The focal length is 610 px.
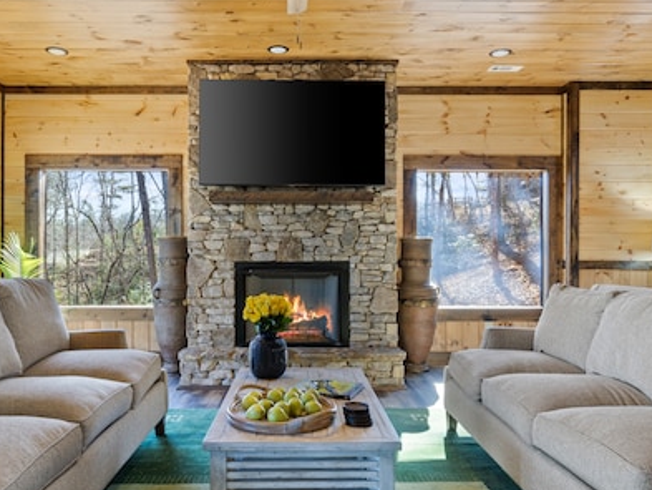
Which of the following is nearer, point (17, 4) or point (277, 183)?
point (17, 4)

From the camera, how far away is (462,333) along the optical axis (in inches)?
220

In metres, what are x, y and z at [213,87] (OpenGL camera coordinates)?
(-0.89, 1.23, -4.72)

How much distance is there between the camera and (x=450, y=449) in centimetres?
329

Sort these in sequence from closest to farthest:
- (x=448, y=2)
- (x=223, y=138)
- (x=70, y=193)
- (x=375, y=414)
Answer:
(x=375, y=414), (x=448, y=2), (x=223, y=138), (x=70, y=193)

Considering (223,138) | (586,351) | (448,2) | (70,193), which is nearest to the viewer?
(586,351)

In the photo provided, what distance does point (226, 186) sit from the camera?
4.85 m

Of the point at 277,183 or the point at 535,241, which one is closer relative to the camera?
the point at 277,183

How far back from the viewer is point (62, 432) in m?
2.04

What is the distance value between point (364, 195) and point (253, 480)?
3156 millimetres

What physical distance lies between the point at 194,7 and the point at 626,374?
3121 mm

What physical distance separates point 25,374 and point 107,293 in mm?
2844

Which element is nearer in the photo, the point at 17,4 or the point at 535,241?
the point at 17,4

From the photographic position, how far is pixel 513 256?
5712mm

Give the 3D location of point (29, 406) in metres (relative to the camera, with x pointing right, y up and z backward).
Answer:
(-1.14, -0.62, -2.27)

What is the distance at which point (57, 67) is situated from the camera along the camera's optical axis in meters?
4.89

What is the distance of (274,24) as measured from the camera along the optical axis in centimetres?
407

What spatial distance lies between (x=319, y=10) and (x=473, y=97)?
224cm

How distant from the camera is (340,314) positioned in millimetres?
4907

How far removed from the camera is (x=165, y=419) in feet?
11.8

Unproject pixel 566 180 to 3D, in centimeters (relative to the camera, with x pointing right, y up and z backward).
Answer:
(214, 58, -552)

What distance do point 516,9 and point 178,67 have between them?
105 inches

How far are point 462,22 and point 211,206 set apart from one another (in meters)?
2.33
